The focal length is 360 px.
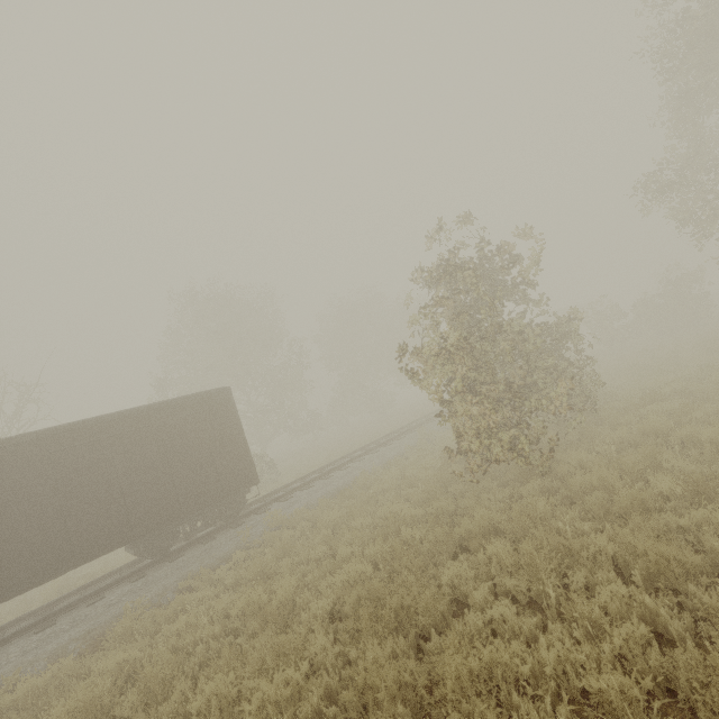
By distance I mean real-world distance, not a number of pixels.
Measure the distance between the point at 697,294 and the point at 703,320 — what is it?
4.38m

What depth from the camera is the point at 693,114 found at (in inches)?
578

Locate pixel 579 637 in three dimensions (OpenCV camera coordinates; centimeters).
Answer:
(242, 306, 396)

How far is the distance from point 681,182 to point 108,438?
22.1 m

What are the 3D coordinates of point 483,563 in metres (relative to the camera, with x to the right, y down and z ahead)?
(2.02, 3.31, 5.84)

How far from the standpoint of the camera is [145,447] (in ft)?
36.1

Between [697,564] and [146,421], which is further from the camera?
[146,421]

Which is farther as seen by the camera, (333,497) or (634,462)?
(333,497)

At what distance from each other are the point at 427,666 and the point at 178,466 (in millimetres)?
9576

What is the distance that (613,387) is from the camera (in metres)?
14.9

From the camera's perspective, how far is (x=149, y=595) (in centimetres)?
937

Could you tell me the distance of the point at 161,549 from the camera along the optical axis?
1094 cm

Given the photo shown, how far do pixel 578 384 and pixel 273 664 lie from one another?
11254mm

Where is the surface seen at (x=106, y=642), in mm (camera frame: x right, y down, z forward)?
(-5483, 6116, 7781)

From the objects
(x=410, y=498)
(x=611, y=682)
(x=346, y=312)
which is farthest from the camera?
(x=346, y=312)

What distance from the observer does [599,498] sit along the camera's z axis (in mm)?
6781

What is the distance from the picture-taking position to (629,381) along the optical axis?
590 inches

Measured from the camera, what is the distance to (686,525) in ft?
15.8

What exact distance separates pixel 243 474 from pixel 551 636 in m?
10.7

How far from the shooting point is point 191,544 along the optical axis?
11867mm

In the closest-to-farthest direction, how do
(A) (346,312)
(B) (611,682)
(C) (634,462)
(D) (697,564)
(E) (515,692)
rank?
(B) (611,682)
(E) (515,692)
(D) (697,564)
(C) (634,462)
(A) (346,312)

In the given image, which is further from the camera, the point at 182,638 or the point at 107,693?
the point at 182,638
